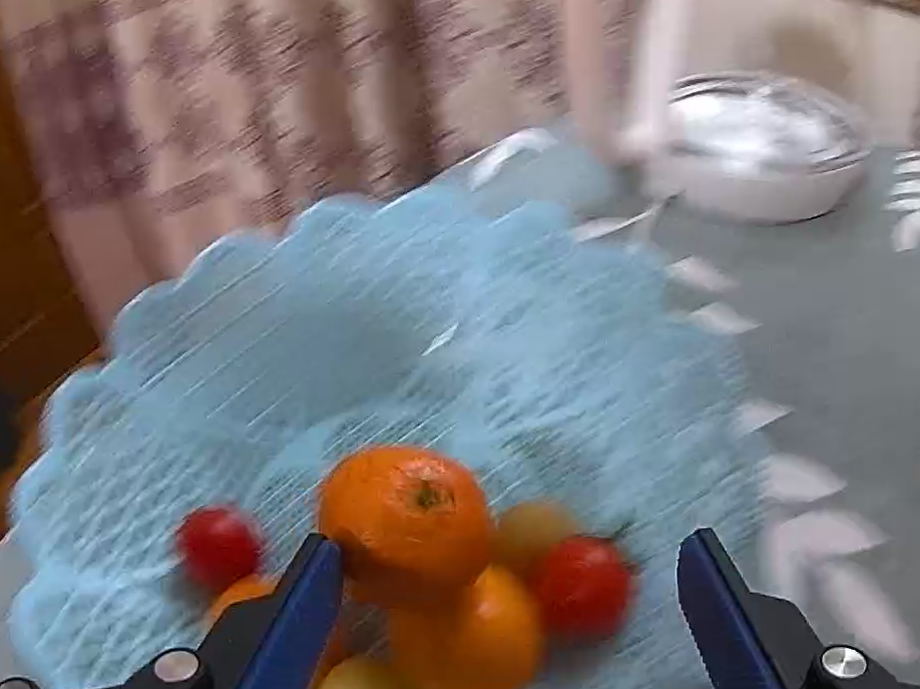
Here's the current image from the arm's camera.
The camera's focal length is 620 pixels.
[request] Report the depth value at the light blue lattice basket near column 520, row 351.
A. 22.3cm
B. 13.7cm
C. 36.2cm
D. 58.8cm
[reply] A
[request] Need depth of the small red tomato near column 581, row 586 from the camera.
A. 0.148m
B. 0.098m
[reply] A
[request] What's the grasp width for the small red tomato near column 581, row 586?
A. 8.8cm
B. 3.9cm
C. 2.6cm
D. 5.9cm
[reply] C
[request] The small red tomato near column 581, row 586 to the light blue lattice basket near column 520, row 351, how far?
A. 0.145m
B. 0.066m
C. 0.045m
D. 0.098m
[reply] D
